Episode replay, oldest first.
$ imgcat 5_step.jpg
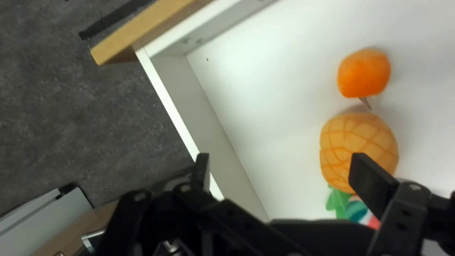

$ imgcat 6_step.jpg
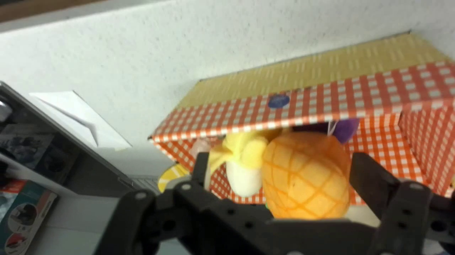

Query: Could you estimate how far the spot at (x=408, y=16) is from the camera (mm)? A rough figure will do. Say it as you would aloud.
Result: two hundred twenty-one millimetres
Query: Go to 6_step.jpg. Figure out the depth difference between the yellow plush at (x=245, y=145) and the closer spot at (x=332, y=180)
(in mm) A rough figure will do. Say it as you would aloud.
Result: sixty-three millimetres
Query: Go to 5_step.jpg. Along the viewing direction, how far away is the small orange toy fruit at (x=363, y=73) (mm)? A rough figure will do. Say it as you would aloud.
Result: two hundred seventy-four millimetres
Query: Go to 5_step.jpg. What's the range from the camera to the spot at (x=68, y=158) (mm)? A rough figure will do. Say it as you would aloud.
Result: one thousand five hundred fifty-two millimetres
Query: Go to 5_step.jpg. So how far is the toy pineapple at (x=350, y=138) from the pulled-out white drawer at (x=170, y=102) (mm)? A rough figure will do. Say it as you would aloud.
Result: two hundred three millimetres
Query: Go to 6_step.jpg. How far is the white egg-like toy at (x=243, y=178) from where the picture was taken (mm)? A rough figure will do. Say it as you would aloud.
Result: two hundred eighty-one millimetres
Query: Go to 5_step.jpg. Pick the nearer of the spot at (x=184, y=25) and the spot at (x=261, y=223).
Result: the spot at (x=261, y=223)
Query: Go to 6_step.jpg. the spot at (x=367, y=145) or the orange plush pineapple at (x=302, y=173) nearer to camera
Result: the orange plush pineapple at (x=302, y=173)
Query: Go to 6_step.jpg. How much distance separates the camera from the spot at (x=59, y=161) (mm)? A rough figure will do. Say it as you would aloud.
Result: seven hundred ninety-six millimetres
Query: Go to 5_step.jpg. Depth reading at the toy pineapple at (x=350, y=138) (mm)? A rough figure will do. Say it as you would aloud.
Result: two hundred eighty-four millimetres
